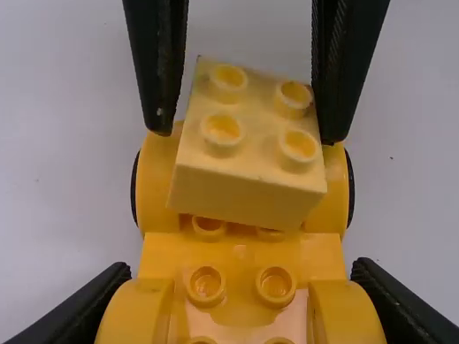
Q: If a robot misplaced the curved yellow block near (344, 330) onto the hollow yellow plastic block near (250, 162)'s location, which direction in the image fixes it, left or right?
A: Right.
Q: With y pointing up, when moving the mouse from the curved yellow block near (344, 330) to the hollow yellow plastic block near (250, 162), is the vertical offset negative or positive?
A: Positive.
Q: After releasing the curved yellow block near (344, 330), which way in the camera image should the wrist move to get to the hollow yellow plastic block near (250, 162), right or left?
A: Left.
